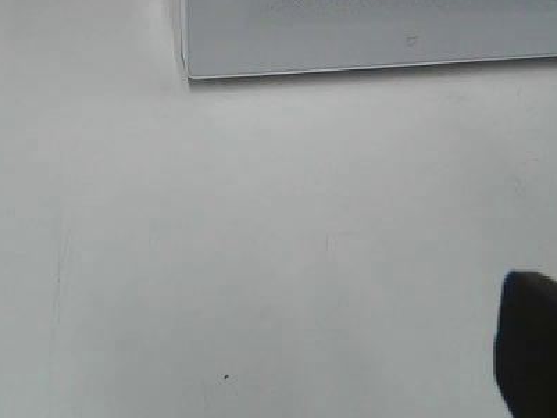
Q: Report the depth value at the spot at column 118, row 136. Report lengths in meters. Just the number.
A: 0.506
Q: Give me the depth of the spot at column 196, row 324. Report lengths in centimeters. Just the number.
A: 41.3
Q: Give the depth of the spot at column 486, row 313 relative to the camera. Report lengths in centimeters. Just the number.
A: 43.4
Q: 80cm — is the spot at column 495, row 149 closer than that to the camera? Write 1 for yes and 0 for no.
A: 1
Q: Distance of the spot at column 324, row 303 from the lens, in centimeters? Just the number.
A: 42.9
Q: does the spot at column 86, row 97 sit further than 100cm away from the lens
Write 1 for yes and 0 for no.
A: 0
